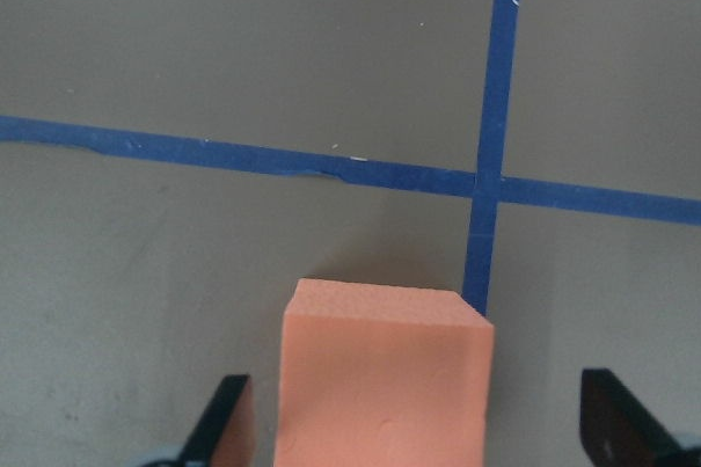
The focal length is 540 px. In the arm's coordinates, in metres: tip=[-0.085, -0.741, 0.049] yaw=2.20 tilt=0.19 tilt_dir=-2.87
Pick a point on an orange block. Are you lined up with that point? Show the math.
Orange block: pixel (385, 363)
Where the gripper would land: (413, 384)
Offset right in the image ≈ -0.010 m
Offset up in the image ≈ 0.011 m
Image right, in the arm's axes = (cos(yaw), sin(yaw)) = (cos(2.20), sin(2.20)) = (-0.589, 0.808)
Image up, in the arm's axes = (-sin(yaw), cos(yaw)) = (-0.808, -0.589)
Move = offset right × image right + offset up × image up = -0.010 × (-0.589, 0.808) + 0.011 × (-0.808, -0.589) = (-0.003, -0.015) m
Target = tip + move = (-0.085, -0.741) + (-0.003, -0.015) = (-0.088, -0.756) m
Length of the move = √((-0.003)² + (-0.015)²) = 0.015 m
Lined up (within 0.02 m)? 0.015 < 0.02, so yes
